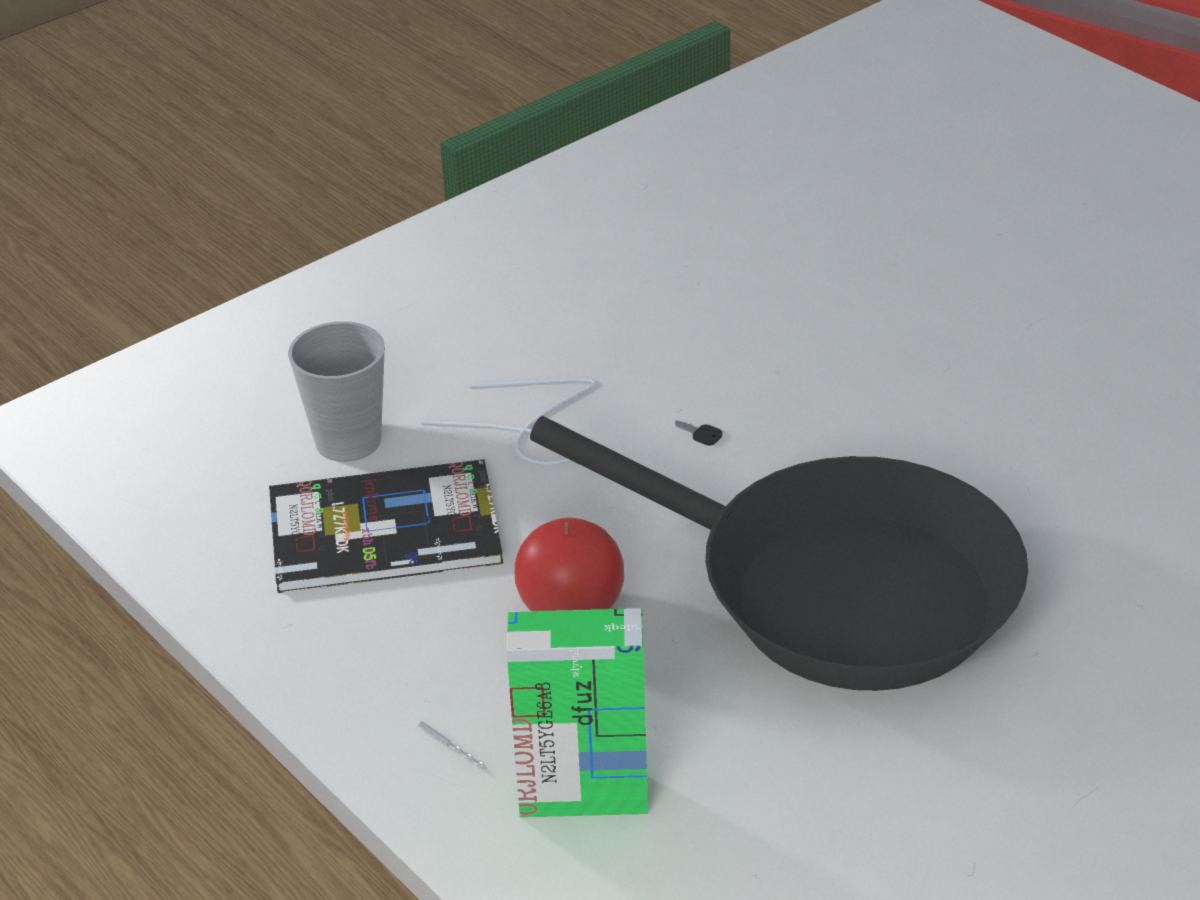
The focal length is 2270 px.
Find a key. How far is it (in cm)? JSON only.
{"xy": [702, 432], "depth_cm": 188.7}
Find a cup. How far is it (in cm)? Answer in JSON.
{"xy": [341, 387], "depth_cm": 181.6}
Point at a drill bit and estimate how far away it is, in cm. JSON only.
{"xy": [450, 744], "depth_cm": 161.6}
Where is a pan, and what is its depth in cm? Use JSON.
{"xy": [844, 561], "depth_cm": 175.4}
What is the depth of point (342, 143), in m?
4.055
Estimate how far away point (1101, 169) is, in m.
2.190
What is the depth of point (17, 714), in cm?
295.9
